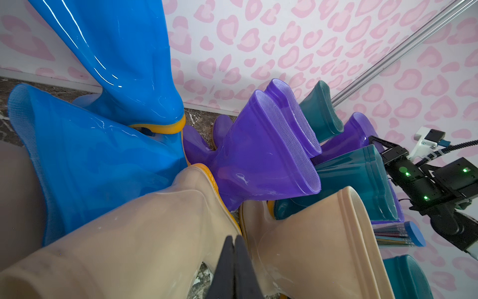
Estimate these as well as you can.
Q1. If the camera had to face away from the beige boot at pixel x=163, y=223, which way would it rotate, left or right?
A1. right

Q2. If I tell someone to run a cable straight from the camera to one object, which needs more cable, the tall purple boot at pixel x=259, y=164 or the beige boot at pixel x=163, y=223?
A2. the tall purple boot

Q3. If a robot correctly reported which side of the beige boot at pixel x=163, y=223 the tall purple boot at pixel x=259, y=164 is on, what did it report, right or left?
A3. right

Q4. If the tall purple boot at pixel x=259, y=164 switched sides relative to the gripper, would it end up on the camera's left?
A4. yes

